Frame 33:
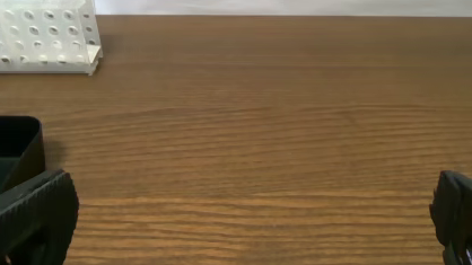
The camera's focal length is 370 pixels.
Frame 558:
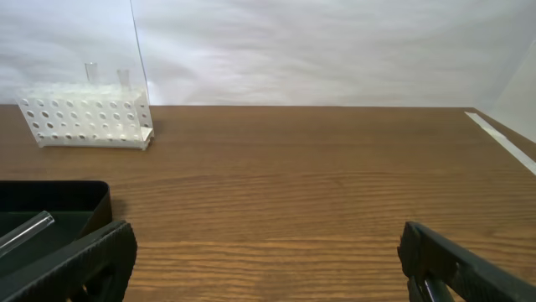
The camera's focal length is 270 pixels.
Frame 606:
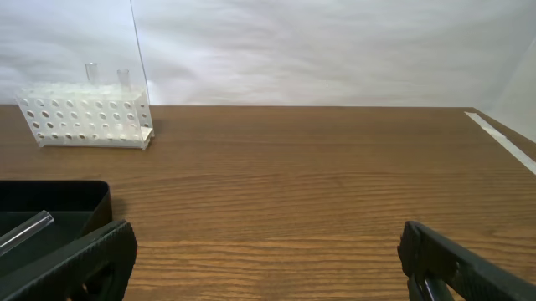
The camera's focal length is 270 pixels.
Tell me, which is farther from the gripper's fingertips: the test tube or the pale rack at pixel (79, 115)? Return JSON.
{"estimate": "pale rack"}
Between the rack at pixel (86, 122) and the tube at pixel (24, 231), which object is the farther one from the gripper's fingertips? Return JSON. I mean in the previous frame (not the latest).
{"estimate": "rack"}
